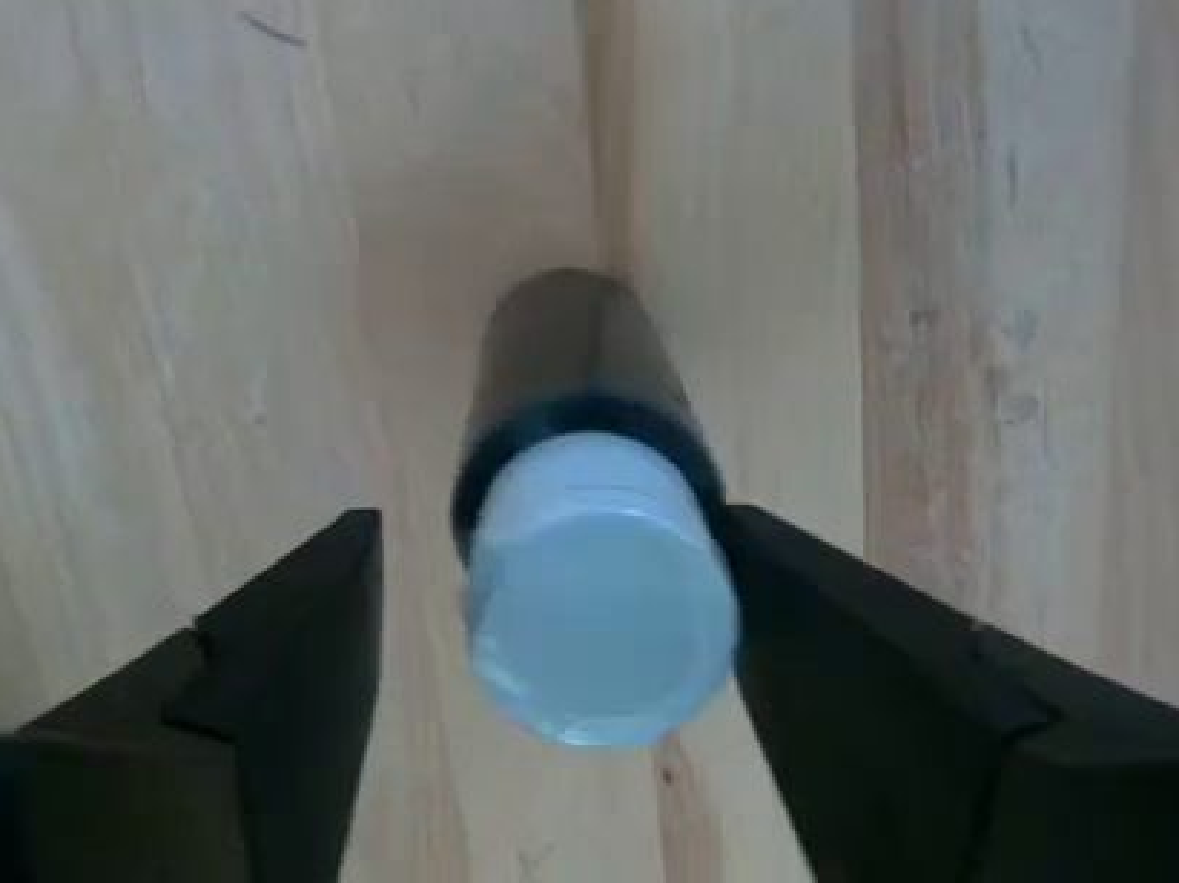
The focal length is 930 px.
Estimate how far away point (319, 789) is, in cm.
7.8
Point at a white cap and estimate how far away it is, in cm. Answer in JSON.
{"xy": [600, 597], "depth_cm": 8.6}
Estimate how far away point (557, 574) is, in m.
0.086
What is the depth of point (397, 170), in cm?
17.1
